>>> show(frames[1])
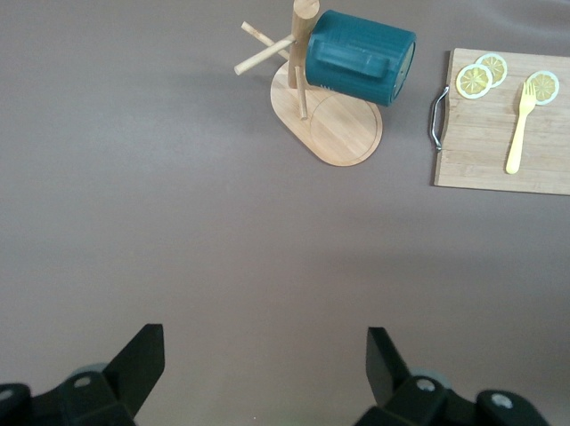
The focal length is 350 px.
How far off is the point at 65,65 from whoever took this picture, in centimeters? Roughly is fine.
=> 60 cm.
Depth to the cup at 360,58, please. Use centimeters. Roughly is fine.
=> 33 cm.
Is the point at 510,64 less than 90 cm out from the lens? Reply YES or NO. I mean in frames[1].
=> YES.
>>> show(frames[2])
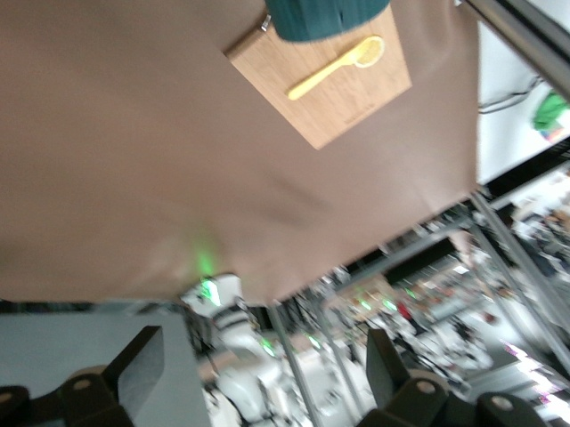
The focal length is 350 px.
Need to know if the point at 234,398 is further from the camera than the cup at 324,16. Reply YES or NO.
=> YES.
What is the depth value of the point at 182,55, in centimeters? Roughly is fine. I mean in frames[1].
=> 60 cm.
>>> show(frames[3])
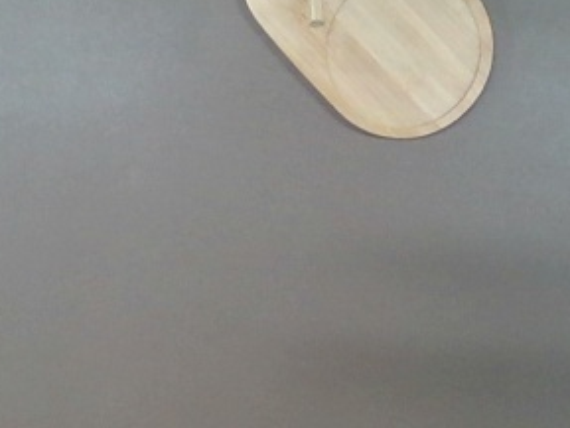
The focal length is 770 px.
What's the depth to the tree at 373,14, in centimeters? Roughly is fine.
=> 61 cm.
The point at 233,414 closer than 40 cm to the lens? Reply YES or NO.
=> NO.
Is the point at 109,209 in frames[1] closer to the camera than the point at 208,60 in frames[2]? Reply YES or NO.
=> NO.
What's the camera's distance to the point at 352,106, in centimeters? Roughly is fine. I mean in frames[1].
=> 61 cm.
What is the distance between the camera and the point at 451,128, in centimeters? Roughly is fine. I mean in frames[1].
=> 61 cm.
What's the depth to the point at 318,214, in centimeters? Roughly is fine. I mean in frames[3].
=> 63 cm.
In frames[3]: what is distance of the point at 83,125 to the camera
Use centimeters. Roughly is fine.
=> 61 cm.
